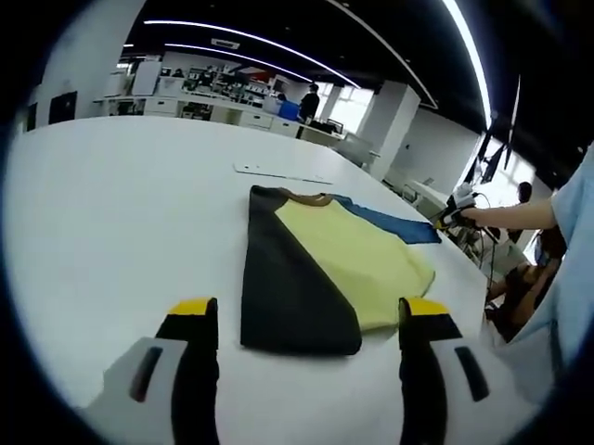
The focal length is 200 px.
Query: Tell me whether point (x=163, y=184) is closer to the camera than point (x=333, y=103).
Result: yes
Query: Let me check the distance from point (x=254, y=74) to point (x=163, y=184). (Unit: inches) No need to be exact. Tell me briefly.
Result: Best guess: 281 inches.
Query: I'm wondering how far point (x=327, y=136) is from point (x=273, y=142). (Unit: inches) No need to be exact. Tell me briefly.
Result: Estimated: 89 inches.
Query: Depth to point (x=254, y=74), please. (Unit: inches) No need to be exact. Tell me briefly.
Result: It's roughly 207 inches from the lens.
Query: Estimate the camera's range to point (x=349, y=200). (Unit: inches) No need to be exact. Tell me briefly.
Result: It's roughly 19 inches from the lens.
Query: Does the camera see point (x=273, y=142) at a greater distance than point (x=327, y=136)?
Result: no
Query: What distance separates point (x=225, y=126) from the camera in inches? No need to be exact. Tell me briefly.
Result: The camera is 30 inches from point (x=225, y=126).
